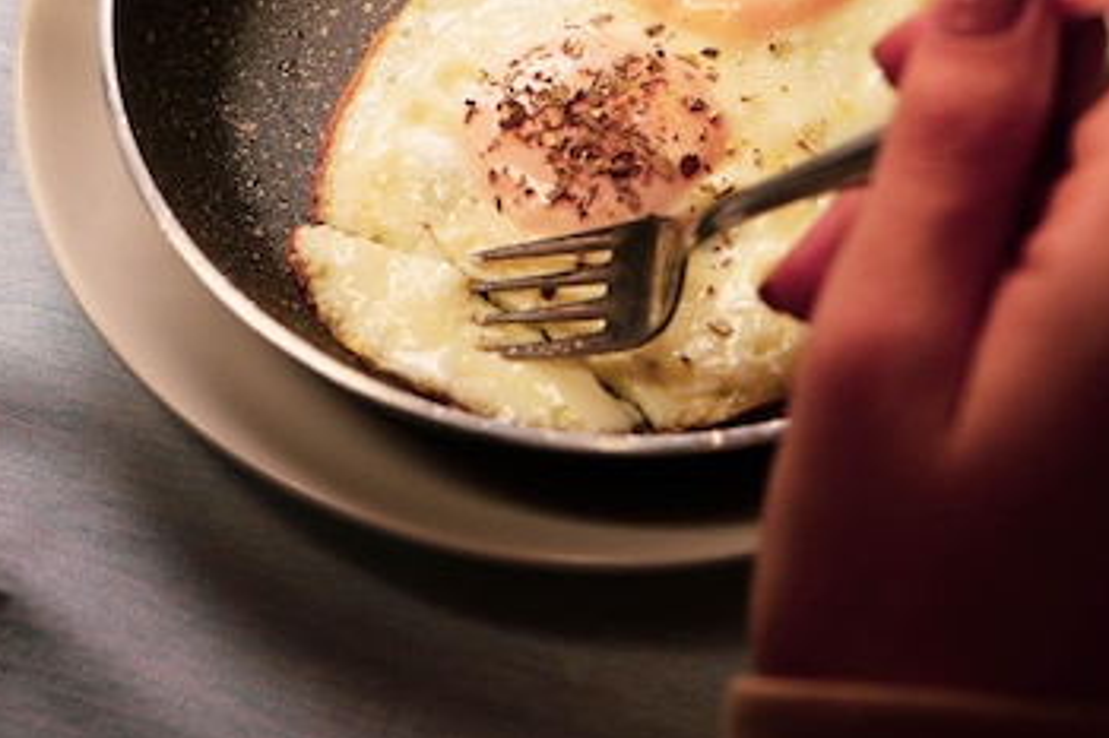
what depth is the fried egg near x=616, y=71 at
41.5 centimetres
How far is the fork near x=660, y=248 located from the white plate near x=289, y=391?
6.3 centimetres
From where the camera sits, does the surface at x=1044, y=479 lie nearer than the white plate? Reply YES or NO.
YES
What's the distance from my viewpoint to the fork?
37.4 centimetres
